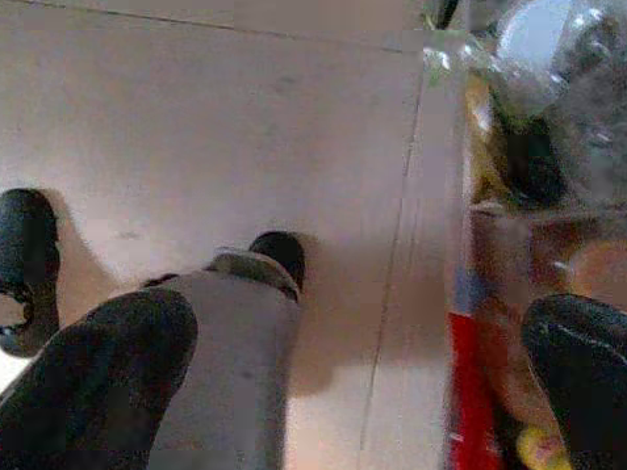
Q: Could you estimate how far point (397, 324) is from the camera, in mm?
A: 642 mm
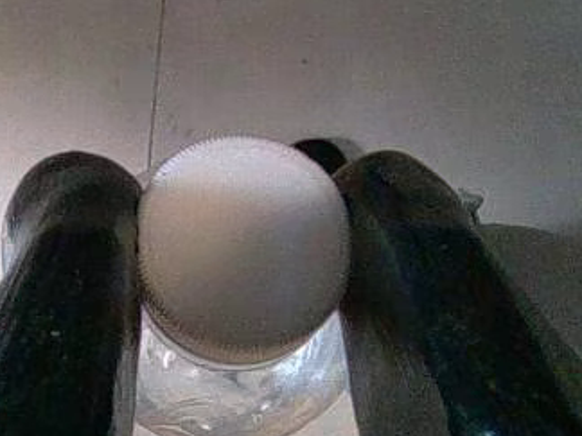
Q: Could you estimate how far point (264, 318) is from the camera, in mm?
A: 86 mm
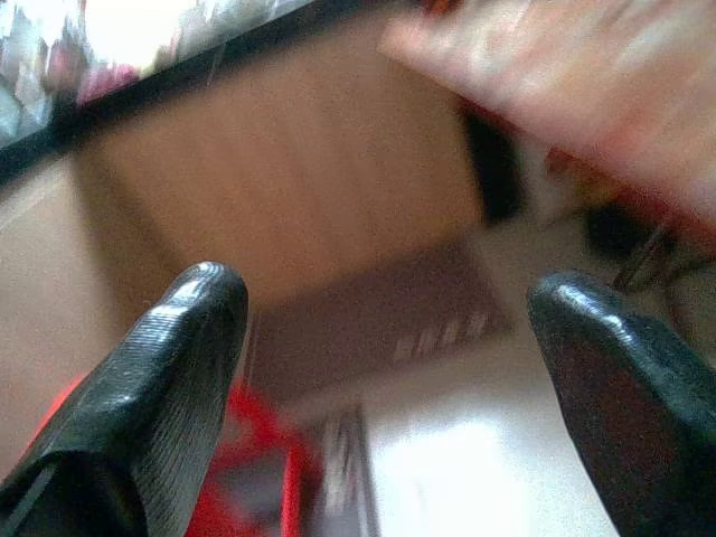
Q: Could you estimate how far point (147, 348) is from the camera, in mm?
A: 66 mm
